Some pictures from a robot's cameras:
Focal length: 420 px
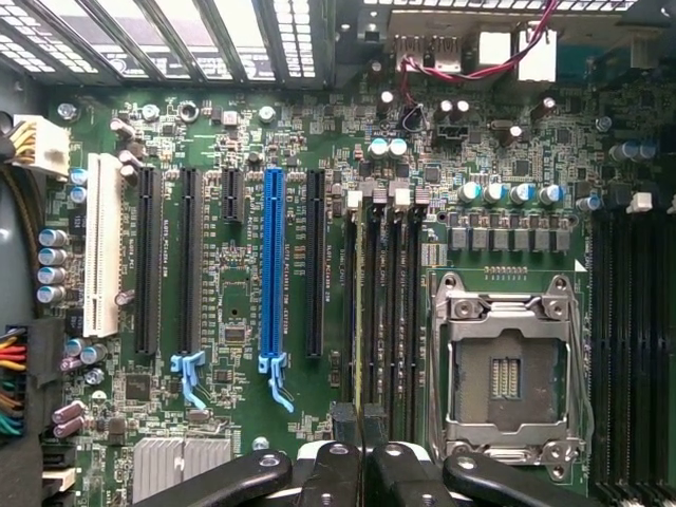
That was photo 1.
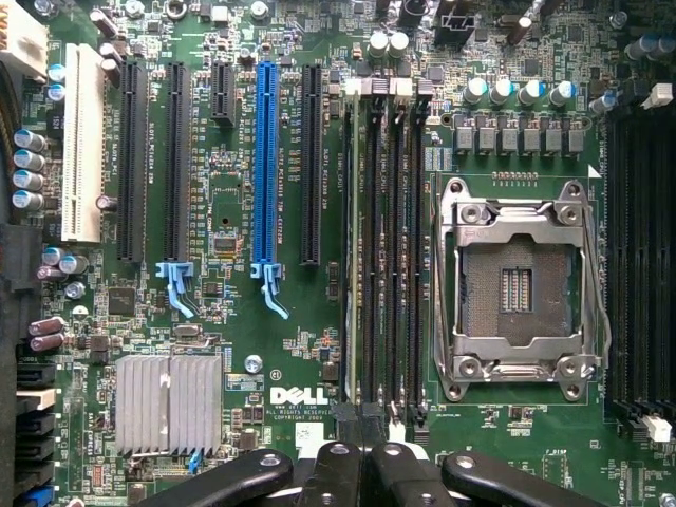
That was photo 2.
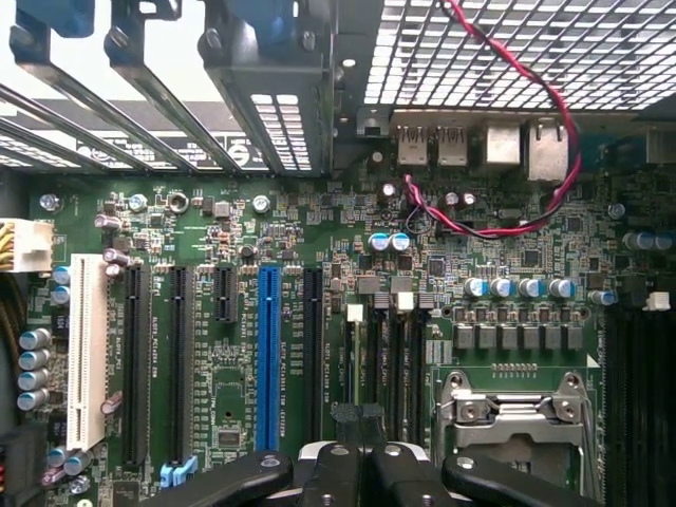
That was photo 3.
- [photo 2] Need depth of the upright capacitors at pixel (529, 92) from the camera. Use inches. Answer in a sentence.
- The depth at the upright capacitors at pixel (529, 92) is 7.4 inches.
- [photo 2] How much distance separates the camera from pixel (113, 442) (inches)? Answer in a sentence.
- The distance between the lens and pixel (113, 442) is 7.5 inches.
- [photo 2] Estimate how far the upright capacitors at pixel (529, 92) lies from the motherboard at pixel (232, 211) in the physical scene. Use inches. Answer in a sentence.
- The direct distance between the motherboard at pixel (232, 211) and the upright capacitors at pixel (529, 92) works out to 5.8 inches.
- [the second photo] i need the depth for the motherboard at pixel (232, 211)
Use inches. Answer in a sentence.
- The camera sees the motherboard at pixel (232, 211) at a depth of 7.6 inches.
